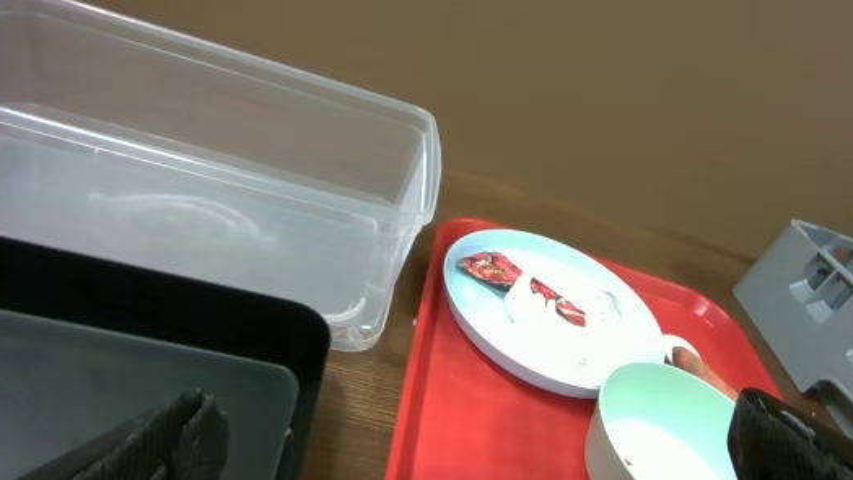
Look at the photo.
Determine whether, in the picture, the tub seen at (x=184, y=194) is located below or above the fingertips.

above

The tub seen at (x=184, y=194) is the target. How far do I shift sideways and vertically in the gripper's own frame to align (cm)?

left 15.1 cm and down 3.1 cm

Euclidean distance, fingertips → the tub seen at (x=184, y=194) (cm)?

23.8 cm

